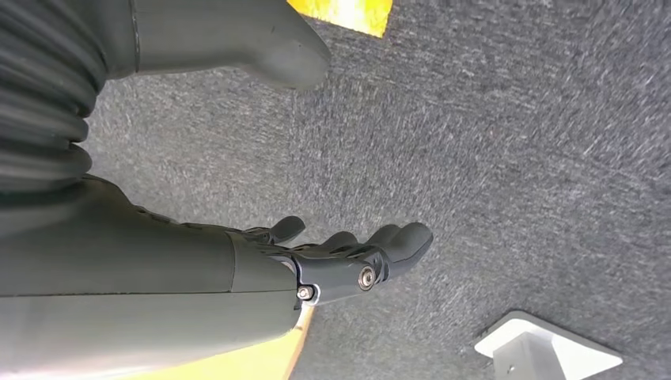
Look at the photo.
Prompt: Check which of the spot at pixel (x=207, y=81) and the spot at pixel (x=295, y=184) is farther from the camera.
Response: The spot at pixel (x=295, y=184)

Prompt: What distance is the spot at pixel (x=396, y=183) from the camera at in millimetres?
Response: Roughly 898 millimeters

Prompt: I want to know how far the spot at pixel (x=573, y=128) is from the spot at pixel (x=207, y=81). Answer in millimetres.
Response: Roughly 848 millimeters

Prompt: Tell me how far it is between the spot at pixel (x=591, y=343) and the spot at pixel (x=665, y=227). Answer in millimetres.
Response: Roughly 502 millimeters

Prompt: From the camera's point of view, how much farther is the spot at pixel (x=591, y=343) than the spot at pixel (x=665, y=227) in millimetres?
Response: Roughly 311 millimeters

